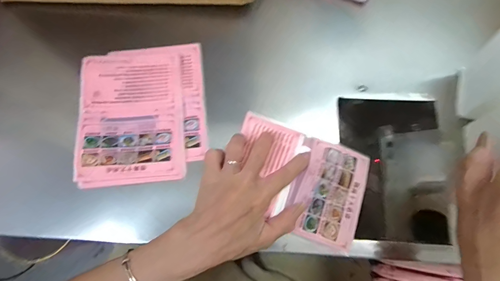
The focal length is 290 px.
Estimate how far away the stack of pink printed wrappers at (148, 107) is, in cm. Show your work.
Opposite edges: (140, 49), (140, 183)
True size ≈ 16.9 cm
Apparent size = 183 - 49 = 134 px
Depth = focal length · true size / apparent size = 290 · 16.9 / 134 = 36.6 cm
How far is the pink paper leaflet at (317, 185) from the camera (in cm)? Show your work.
Opposite edges: (240, 131), (367, 178)
True size ≈ 16.0 cm
Apparent size = √((367 - 240)² + (178 - 131)²) = 135 px
Depth = focal length · true size / apparent size = 290 · 16.0 / 135 = 34.4 cm
